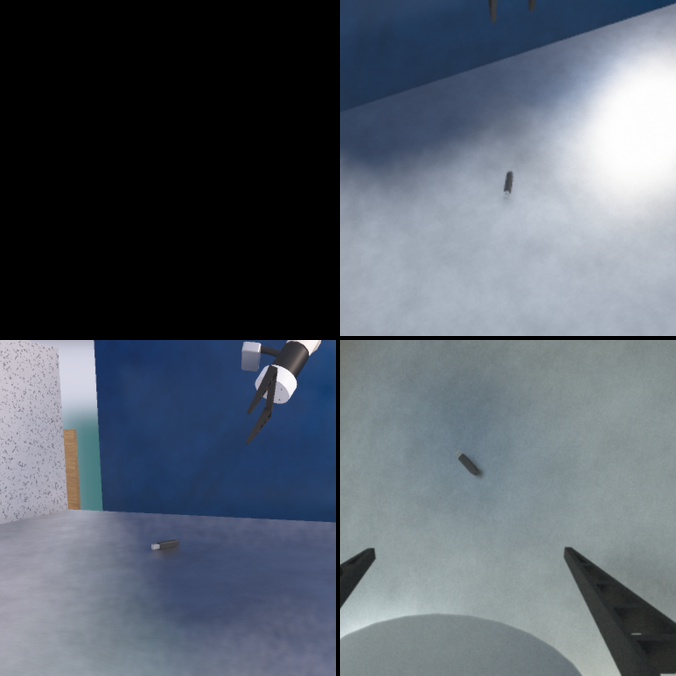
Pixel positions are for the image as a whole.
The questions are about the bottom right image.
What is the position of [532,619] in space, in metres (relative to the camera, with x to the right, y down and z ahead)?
(0.029, 0.133, 0.333)

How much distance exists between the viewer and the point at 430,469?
446 millimetres

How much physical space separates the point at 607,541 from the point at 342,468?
1.700 feet

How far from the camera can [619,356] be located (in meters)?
0.347

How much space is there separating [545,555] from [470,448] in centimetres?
19.6

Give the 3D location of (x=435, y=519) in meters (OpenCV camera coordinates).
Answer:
(-0.111, 0.018, 0.422)

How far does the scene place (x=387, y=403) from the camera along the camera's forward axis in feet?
1.719

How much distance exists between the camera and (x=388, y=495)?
477 mm

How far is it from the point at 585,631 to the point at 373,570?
34.9 centimetres

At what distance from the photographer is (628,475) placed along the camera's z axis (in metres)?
0.317

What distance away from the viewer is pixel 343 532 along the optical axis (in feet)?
1.680

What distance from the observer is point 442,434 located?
44.8 cm

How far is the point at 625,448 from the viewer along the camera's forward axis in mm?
324

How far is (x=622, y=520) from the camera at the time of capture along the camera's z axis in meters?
0.311

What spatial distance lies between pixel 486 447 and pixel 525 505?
110 millimetres

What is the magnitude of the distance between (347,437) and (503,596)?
466 millimetres

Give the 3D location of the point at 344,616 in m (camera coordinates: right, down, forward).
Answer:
(-0.285, 0.188, 0.470)
